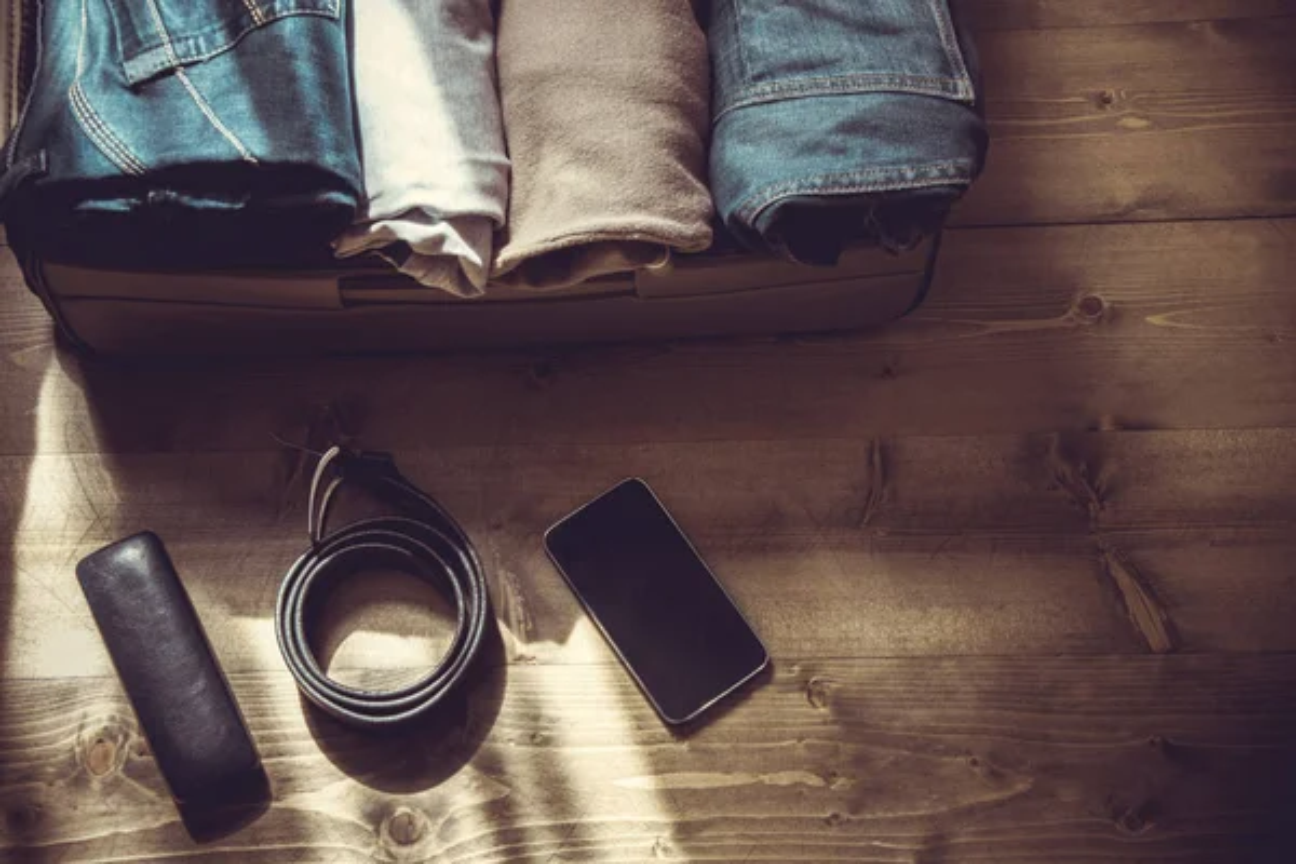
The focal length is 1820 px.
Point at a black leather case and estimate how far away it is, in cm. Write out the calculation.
Position in the image: (171, 675)
Endpoints: (111, 545), (232, 804)
Apparent size = sqrt((232 - 111)**2 + (804 - 545)**2) = 286 px
Physical size ~ 15.8 cm
Distance = focal length * physical size / apparent size = 1820 * 15.8 / 286 = 100.5 cm
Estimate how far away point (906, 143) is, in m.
0.967
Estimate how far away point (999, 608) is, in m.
1.059
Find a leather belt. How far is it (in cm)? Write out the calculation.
Position in the image: (368, 551)
Endpoints: (376, 454), (383, 726)
Apparent size = sqrt((383 - 376)**2 + (726 - 454)**2) = 272 px
Physical size ~ 15.3 cm
Distance = focal length * physical size / apparent size = 1820 * 15.3 / 272 = 102.4 cm
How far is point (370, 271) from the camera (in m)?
1.001
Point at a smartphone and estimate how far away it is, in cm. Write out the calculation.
Position in the image: (655, 601)
Endpoints: (586, 504), (724, 694)
Apparent size = sqrt((724 - 586)**2 + (694 - 504)**2) = 235 px
Physical size ~ 13.5 cm
Distance = focal length * physical size / apparent size = 1820 * 13.5 / 235 = 104.6 cm
